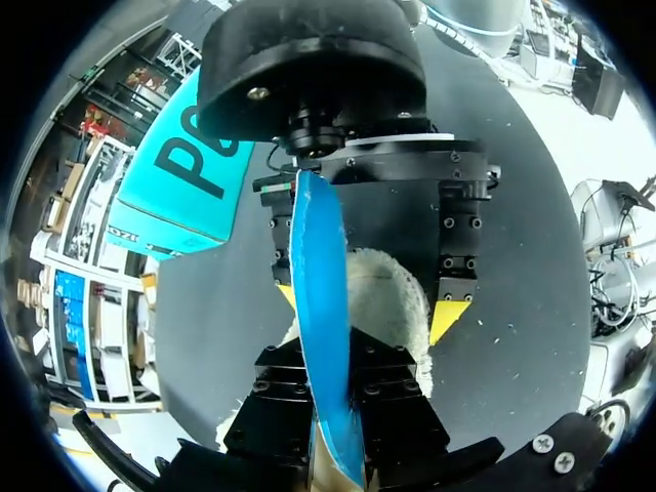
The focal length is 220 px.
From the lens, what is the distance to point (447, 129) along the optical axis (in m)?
0.158

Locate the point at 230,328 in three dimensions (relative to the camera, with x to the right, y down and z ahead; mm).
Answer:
(-119, 89, 218)

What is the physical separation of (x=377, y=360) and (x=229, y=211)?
247mm

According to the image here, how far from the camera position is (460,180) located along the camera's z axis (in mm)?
77

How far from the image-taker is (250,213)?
0.246 m

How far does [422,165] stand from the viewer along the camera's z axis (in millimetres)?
79

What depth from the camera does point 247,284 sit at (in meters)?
0.220

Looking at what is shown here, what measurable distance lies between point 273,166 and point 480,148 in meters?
0.237

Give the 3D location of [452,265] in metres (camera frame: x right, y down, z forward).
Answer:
(0.058, 0.007, 0.094)

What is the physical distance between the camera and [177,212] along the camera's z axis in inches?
7.23

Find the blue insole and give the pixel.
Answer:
[319, 308]

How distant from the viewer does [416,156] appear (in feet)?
0.259

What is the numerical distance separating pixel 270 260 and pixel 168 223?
0.121 m

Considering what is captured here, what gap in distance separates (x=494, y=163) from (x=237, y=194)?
29.1 cm

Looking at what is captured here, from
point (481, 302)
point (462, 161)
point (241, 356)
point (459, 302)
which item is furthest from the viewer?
point (241, 356)

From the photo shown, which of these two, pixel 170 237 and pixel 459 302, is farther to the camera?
pixel 170 237

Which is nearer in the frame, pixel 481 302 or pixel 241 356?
pixel 481 302

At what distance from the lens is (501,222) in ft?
0.405
